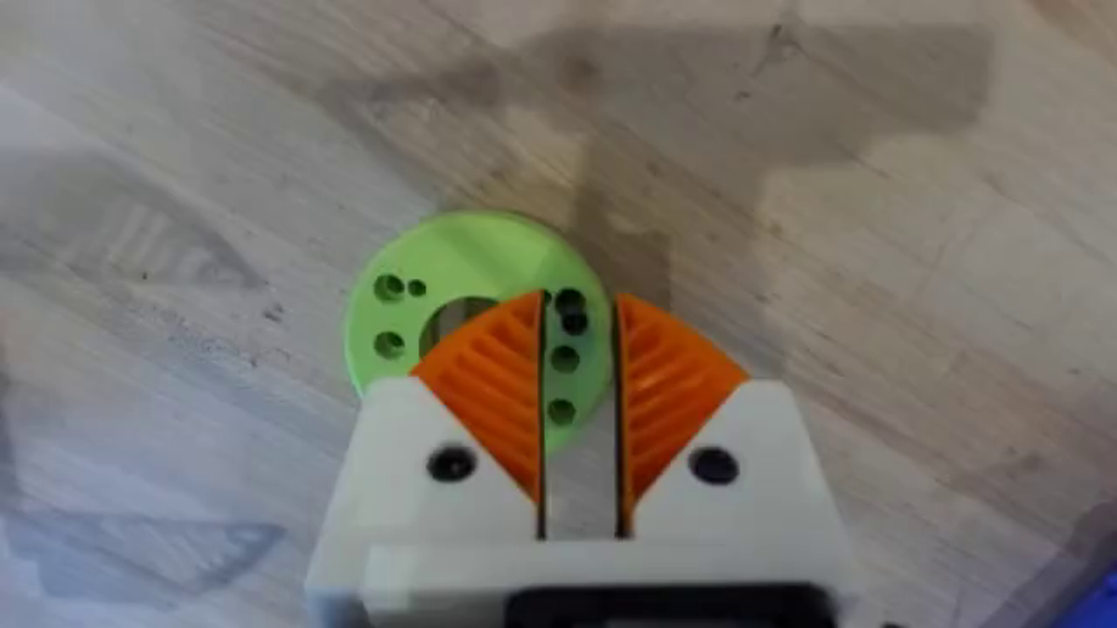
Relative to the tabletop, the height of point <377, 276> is 2.1 centimetres.
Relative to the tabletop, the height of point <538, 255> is 1.9 centimetres.
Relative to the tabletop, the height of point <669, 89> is 0.0 centimetres.
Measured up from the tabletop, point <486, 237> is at 1.9 centimetres.
